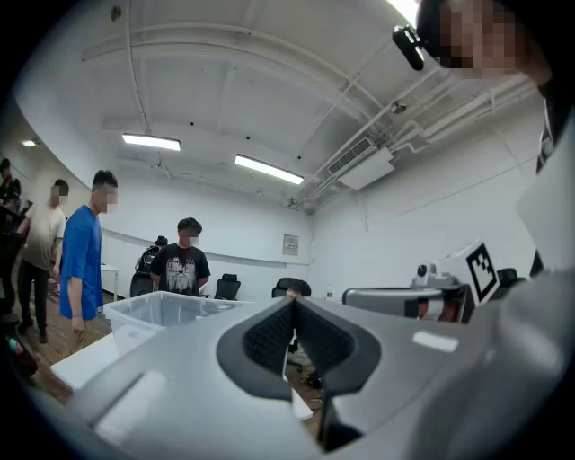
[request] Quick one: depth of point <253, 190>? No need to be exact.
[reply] 3.08 m
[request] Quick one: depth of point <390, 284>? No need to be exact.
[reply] 1.75 m
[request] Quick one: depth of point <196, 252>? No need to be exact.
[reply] 1.16 m
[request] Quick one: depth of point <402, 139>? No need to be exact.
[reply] 1.34 m
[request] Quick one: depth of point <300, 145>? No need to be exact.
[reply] 2.14 m
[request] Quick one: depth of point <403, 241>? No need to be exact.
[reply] 1.72 m
